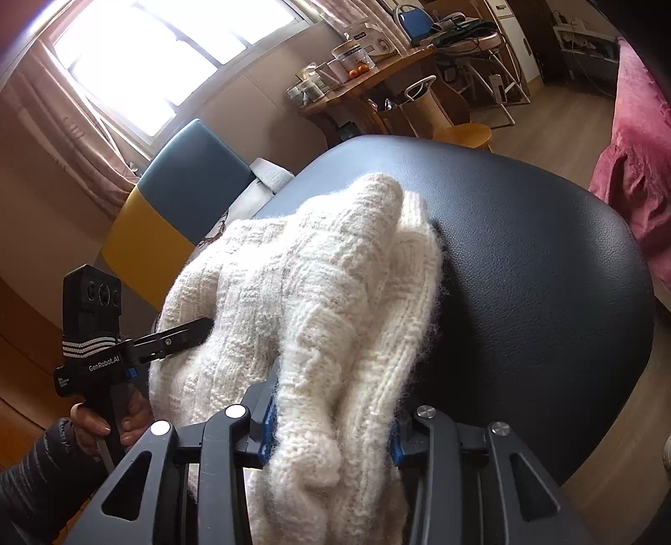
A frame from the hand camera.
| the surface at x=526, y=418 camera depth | 8.4cm |
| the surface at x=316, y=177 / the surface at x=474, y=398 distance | 39.1cm |
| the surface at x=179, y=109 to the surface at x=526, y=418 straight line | 149.9cm |
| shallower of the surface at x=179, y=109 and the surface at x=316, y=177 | the surface at x=316, y=177 |
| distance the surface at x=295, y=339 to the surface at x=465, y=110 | 126.2cm |
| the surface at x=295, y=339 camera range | 9.5cm |
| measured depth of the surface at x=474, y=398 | 10.7cm |
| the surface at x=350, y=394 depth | 9.0cm |
